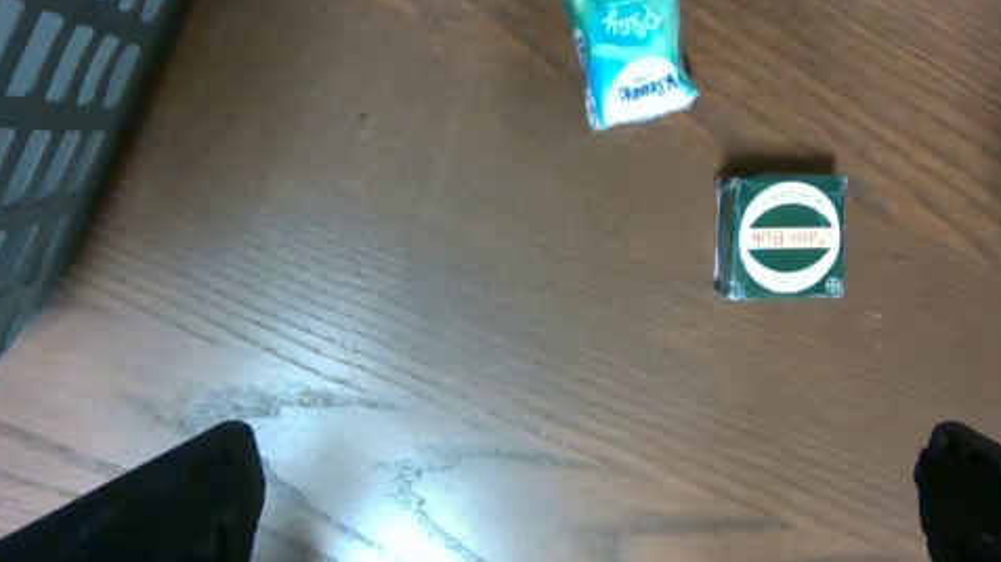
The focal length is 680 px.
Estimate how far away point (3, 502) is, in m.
0.31
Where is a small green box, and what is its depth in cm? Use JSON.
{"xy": [781, 210], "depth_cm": 34.2}
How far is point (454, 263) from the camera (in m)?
0.34
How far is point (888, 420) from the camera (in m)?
0.39
